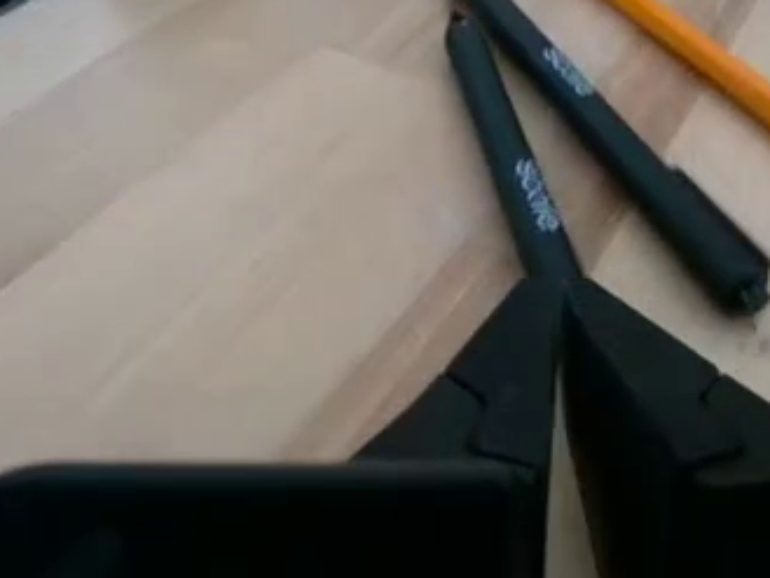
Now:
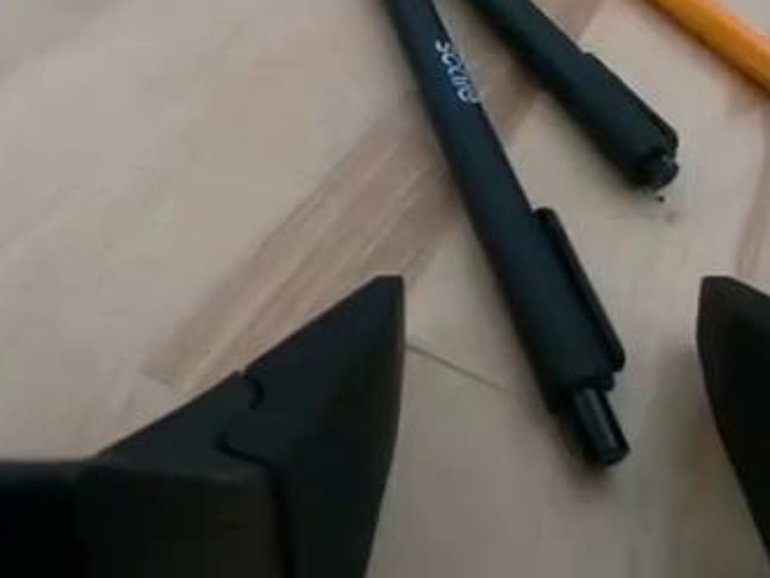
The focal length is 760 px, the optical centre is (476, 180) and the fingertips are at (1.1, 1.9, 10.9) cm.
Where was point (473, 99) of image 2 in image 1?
[554, 226]
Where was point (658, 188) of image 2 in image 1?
[751, 315]
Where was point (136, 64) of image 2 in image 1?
[242, 179]
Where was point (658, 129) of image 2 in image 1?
[750, 255]
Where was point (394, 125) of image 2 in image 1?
[481, 245]
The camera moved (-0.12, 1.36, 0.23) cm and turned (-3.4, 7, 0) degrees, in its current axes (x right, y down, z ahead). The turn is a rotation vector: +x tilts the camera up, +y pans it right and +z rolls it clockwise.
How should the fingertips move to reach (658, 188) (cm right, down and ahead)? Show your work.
Same point in image 1: (751, 315)
Lens distortion: small
With the camera's turn undone = (751, 315) rotated by (3.4, -7, 0) degrees = (648, 265)
Shift in y = 265 - 188 = 77 px
Pixels from centre = 265 - 180 = 85 px
Depth = (focal length * move down - pixels from centre * move ahead) / shift = (760 * 1.36 - 85 * 0.23) / 77 = (1033.6 - 19.55) / 77 = 1014.05 / 77 = 13.2 cm
Right of the camera = (x - centre x) * depth / focal length = (658 - 476) * 13.2 / 760 = 3.2 cm
Down from the camera = (y - centre y) * depth / focal length = (188 - 180) * 13.2 / 760 = 0.1 cm
Offset = (right, down, depth) - fingertips = (3.2, 0.1, 13.2) - (1.1, 1.9, 10.9) = (2.1, -1.8, 2.3) cm
Between the fingers? no
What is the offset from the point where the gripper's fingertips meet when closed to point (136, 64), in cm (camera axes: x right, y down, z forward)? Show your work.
Same point in image 1: (242, 179)
Lens distortion: small
With the camera's turn undone = (242, 179) rotated by (3.4, -7, 0) degrees = (135, 133)
Shift in y = 133 - 64 = 69 px
Pixels from centre = 133 - 180 = -47 px
Depth = (focal length * move down - pixels from centre * move ahead) / shift = (760 * 1.36 - (-47) * 0.23) / 69 = (1033.6 - (-10.81)) / 69 = 1044.41 / 69 = 15.1 cm
Right of the camera = (x - centre x) * depth / focal length = (136 - 476) * 15.1 / 760 = -6.8 cm
Down from the camera = (y - centre y) * depth / focal length = (64 - 180) * 15.1 / 760 = -2.3 cm
Offset = (right, down, depth) - fingertips = (-6.8, -2.3, 15.1) - (1.1, 1.9, 10.9) = (-7.9, -4.2, 4.2) cm
Between the fingers? no
